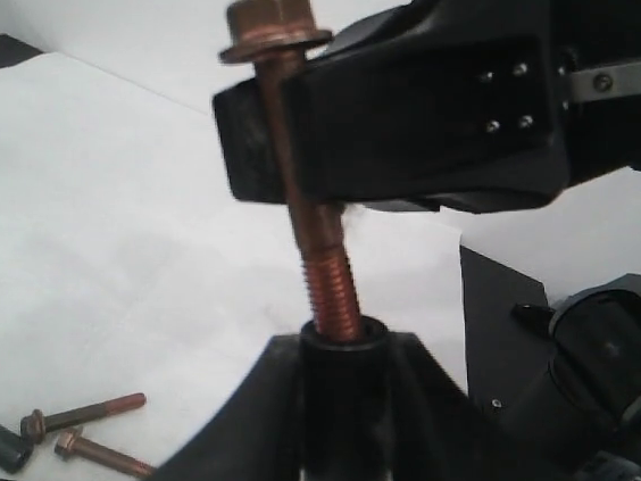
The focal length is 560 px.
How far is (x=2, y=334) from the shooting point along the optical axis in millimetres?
381

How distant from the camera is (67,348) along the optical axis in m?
0.390

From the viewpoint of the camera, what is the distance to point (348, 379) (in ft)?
0.333

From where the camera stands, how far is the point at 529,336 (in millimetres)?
601

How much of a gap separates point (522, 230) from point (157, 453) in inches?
18.92

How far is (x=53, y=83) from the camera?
2.051 ft

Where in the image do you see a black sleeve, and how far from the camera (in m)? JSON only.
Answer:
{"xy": [340, 406], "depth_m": 0.103}

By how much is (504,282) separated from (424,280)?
0.132 m

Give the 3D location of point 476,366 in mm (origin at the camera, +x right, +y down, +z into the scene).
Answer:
(146, 118, 528)

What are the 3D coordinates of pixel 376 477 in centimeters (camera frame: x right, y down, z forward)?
(1.1, 4.4, 10.8)

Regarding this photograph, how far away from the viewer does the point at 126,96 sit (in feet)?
2.174

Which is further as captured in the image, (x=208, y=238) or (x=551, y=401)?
(x=208, y=238)

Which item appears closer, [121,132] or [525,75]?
[525,75]

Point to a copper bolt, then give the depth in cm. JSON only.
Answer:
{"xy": [327, 287], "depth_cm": 10.4}

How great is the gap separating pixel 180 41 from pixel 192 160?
0.138 metres

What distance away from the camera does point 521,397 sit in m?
0.457

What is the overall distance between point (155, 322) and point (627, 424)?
13.12 inches

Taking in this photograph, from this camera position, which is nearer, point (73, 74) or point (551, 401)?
point (551, 401)

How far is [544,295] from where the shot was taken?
2.250 feet
